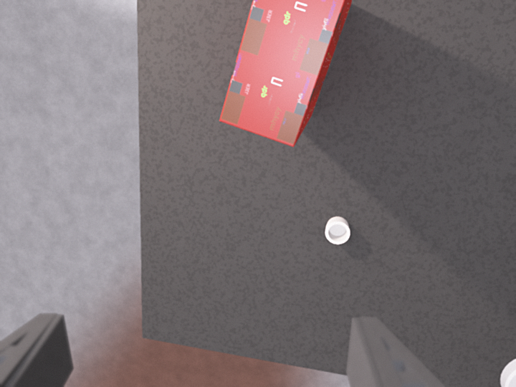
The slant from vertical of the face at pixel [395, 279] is 90°.
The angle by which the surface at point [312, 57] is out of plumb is 90°.
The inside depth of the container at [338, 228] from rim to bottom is 2 cm.
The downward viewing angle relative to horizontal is 70°.
